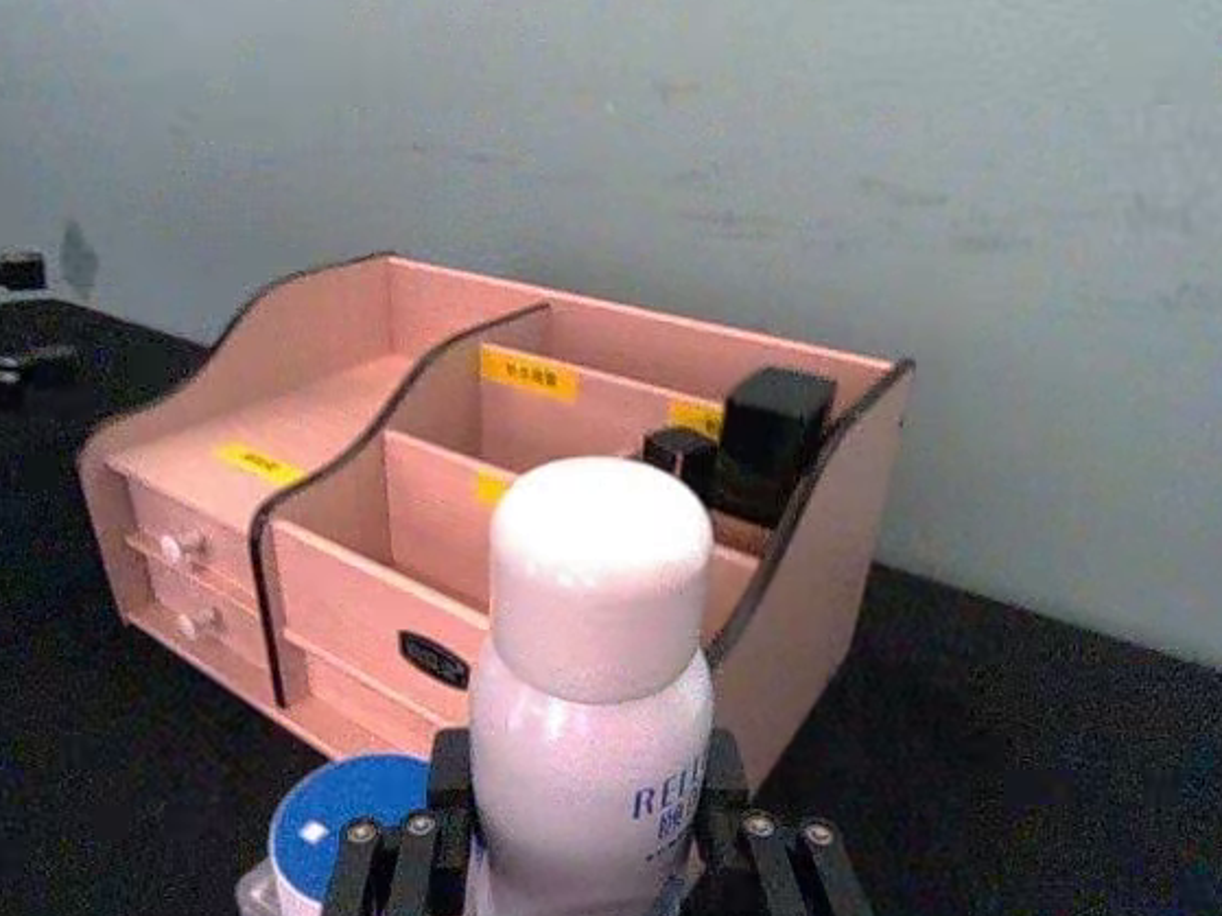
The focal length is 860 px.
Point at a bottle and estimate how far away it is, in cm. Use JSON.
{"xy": [589, 680], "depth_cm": 12.2}
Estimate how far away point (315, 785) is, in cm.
24.3
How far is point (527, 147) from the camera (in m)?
0.492
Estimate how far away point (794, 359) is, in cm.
34.2
